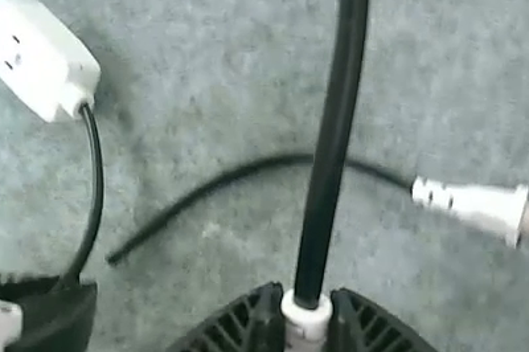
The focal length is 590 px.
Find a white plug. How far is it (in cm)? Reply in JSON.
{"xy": [31, 49], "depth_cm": 23.1}
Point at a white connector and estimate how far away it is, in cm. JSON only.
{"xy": [495, 209], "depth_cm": 19.3}
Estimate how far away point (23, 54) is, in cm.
23.3
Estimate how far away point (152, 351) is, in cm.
20.9
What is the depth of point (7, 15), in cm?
23.3
